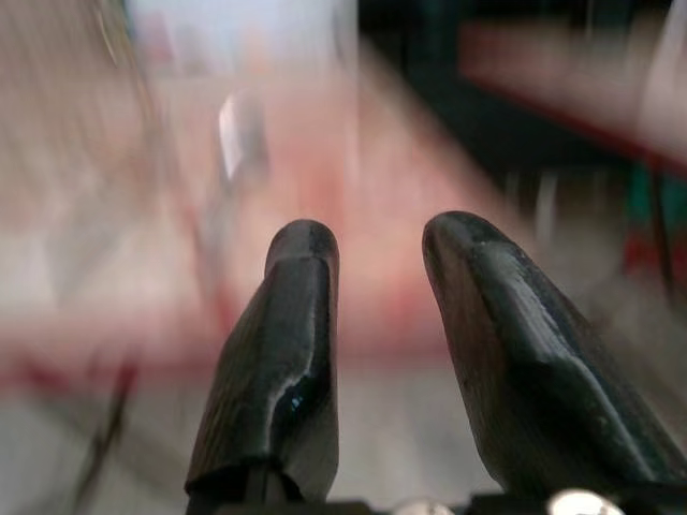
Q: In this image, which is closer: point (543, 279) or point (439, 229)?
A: Point (543, 279) is nearer.
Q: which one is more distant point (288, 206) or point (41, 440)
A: Point (41, 440), by depth.
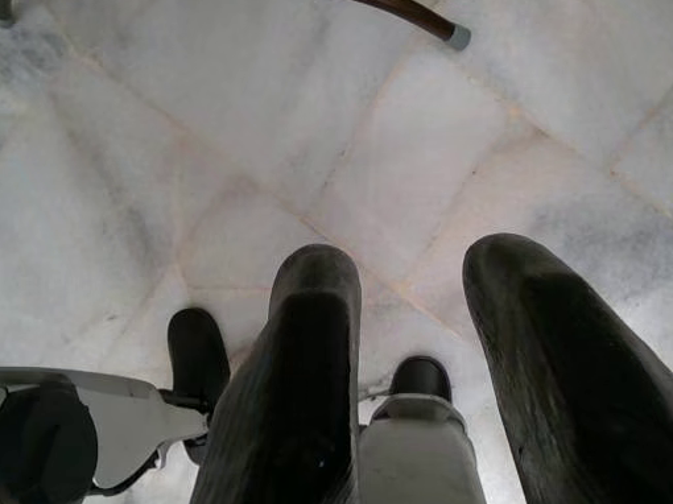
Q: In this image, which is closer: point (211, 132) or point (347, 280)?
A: Point (347, 280) is nearer.
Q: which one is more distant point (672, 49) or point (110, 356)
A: Point (110, 356), by depth.
